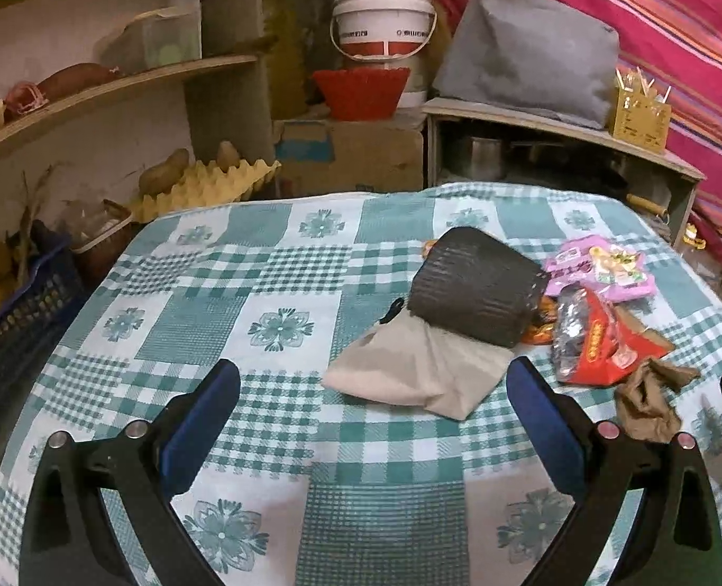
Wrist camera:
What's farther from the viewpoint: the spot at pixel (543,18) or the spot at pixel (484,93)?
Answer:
the spot at pixel (484,93)
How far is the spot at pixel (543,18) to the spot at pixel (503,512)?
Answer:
91.2 cm
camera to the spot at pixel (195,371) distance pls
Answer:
20.6 cm
